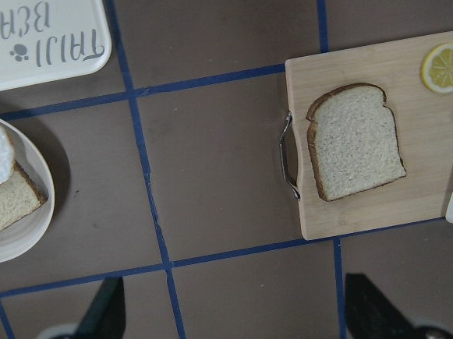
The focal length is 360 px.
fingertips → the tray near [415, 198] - 413mm
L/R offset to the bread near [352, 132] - 163mm to the right
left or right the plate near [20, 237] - Left
